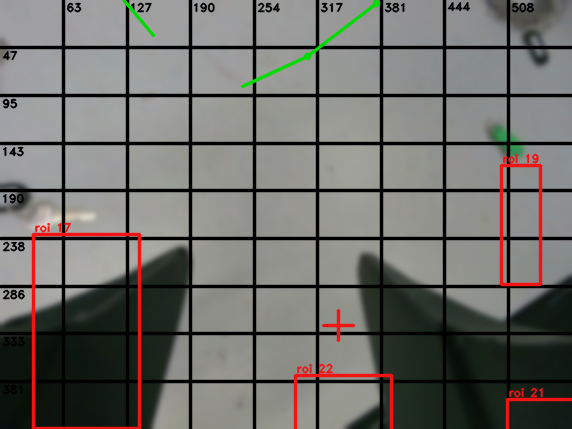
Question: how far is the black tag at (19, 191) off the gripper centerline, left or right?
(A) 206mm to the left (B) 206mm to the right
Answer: A

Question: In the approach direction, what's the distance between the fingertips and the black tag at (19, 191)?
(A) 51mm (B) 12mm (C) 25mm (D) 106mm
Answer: D

